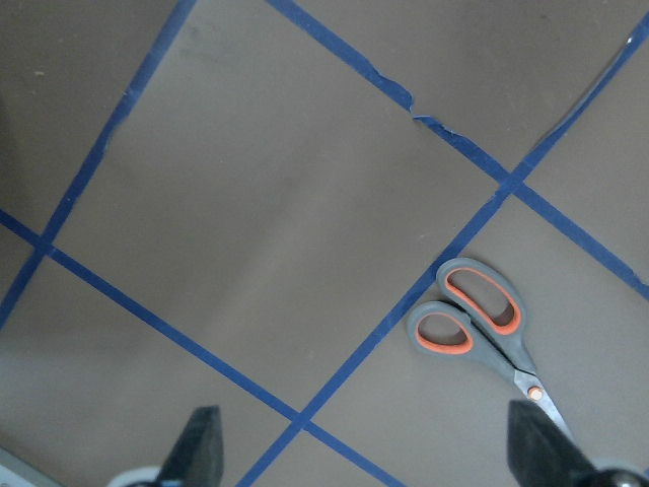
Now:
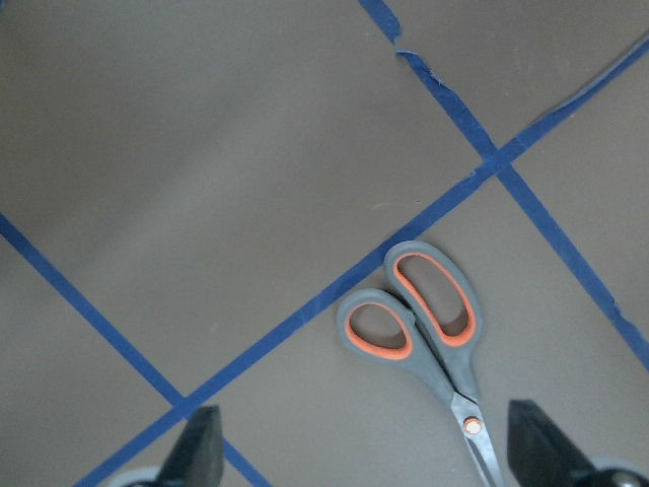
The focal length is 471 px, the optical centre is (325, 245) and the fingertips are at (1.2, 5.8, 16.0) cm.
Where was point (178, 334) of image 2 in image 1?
[285, 365]
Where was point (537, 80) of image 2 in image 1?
[531, 114]
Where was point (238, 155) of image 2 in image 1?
[305, 220]
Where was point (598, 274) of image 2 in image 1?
[615, 253]
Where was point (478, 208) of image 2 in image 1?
[503, 222]
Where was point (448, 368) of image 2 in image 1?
[506, 352]
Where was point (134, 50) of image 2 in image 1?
[210, 159]
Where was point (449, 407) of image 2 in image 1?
[513, 382]
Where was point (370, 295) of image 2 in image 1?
[430, 307]
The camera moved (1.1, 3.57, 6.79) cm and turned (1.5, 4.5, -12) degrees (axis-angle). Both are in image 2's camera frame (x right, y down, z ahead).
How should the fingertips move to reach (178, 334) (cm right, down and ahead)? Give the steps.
Same point in image 1: (285, 365)
Lens distortion: small
Corrected for the turn = (285, 365) rotated by (-1.5, -4.5, 12) degrees = (221, 365)
Disparity in x = 221 - 178 = 43 px
Pixels from centre = 221 - 325 = -104 px
Depth = (focal length * move right - pixels from centre * move ahead) / disparity = (471 * 1.1 - (-104) * 6.79) / 43 = (518.1 - (-706.16)) / 43 = 1224.26 / 43 = 28.5 cm
Right of the camera = (x - centre x) * depth / focal length = (178 - 325) * 28.5 / 471 = -8.9 cm
Down from the camera = (y - centre y) * depth / focal length = (334 - 245) * 28.5 / 471 = 5.4 cm
Offset = (right, down, depth) - fingertips = (-8.9, 5.4, 28.5) - (1.2, 5.8, 16.0) = (-10.1, -0.4, 12.5) cm
Would the fingertips close on that exact spot? no
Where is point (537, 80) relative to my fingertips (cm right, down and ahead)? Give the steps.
Same point in image 1: (531, 114)
Lens distortion: small
Corrected for the turn = (531, 114) rotated by (-1.5, -4.5, 12) degrees = (508, 171)
Disparity in y = 171 - 80 = 91 px
Pixels from centre = 171 - 245 = -74 px
Depth = (focal length * move down - pixels from centre * move ahead) / disparity = (471 * 3.57 - (-74) * 6.79) / 91 = (1681.47 - (-502.46)) / 91 = 2183.93 / 91 = 24.0 cm
Right of the camera = (x - centre x) * depth / focal length = (537 - 325) * 24.0 / 471 = 10.8 cm
Down from the camera = (y - centre y) * depth / focal length = (80 - 245) * 24.0 / 471 = -8.4 cm
Offset = (right, down, depth) - fingertips = (10.8, -8.4, 24.0) - (1.2, 5.8, 16.0) = (9.6, -14.2, 8.0) cm
Would the fingertips close on that exact spot? no
